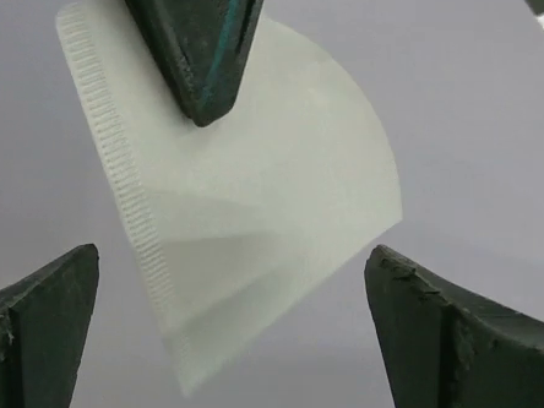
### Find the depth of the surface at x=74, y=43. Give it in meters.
0.098 m

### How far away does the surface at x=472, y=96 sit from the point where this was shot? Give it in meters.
0.664 m

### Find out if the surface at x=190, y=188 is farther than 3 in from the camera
yes

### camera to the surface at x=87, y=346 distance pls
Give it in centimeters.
67.0 cm

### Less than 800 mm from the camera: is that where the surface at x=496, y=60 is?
yes

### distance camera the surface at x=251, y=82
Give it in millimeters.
135 mm

